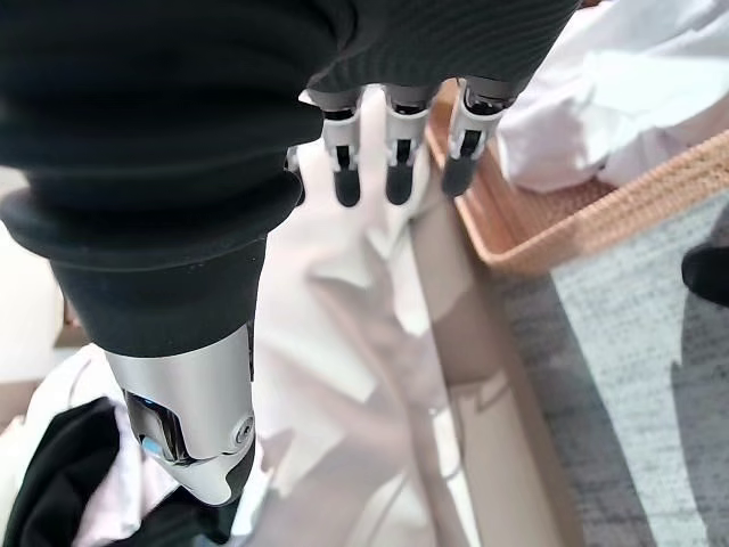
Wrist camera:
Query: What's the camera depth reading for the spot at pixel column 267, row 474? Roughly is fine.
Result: It's roughly 13 inches from the lens.
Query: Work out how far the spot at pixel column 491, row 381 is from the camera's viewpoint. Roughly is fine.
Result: The camera is 16 inches from the spot at pixel column 491, row 381.
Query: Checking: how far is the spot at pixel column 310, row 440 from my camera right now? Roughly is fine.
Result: About 14 inches from the camera.
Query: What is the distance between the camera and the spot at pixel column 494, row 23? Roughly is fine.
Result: 3 inches, roughly.
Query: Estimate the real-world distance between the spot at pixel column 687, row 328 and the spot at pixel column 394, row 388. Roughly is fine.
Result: Close to 15 inches.
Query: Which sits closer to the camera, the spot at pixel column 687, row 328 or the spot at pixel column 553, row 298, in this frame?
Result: The spot at pixel column 687, row 328 is the nearer one.
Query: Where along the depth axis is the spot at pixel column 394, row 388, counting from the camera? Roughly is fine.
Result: Maybe 16 inches.
